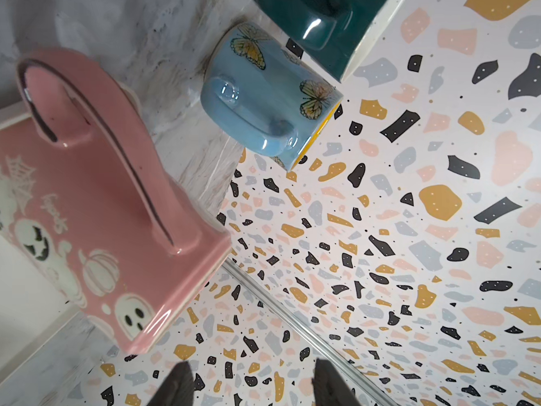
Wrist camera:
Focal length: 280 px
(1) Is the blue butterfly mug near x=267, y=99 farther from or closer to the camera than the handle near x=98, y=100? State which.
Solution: farther
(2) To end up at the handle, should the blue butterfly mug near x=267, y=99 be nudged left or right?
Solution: left
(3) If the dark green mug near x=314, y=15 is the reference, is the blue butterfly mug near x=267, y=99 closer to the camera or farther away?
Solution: farther
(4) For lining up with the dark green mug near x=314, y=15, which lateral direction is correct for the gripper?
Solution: right
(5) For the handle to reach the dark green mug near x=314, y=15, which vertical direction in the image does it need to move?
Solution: up
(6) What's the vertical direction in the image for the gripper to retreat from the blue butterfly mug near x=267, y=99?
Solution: down
